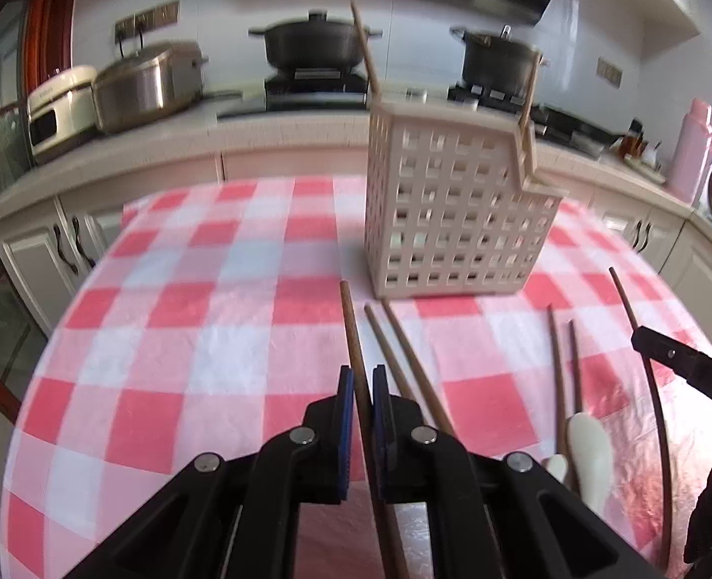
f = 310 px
The distance of the point at [585, 115] from the table seen at [174, 321] is about 59.2 inches.
The distance from the camera to the table seen at [174, 321] is 8.6 inches.
The point at [393, 114] lies at a distance from the perforated holder seen at [450, 221] of about 3.3 inches.
Comparing the perforated holder seen at [450, 221] with the point at [423, 497], the object at greater depth is the perforated holder seen at [450, 221].
From the lens, the point at [485, 160] is about 6.7 inches away.
The point at [391, 196] appears at a camera distance of 7.3 inches.
The camera is separated from the point at [393, 114] by 5.9 inches.
The vector from the point at [119, 447] to the point at [485, 160] has a length of 11.6 inches.
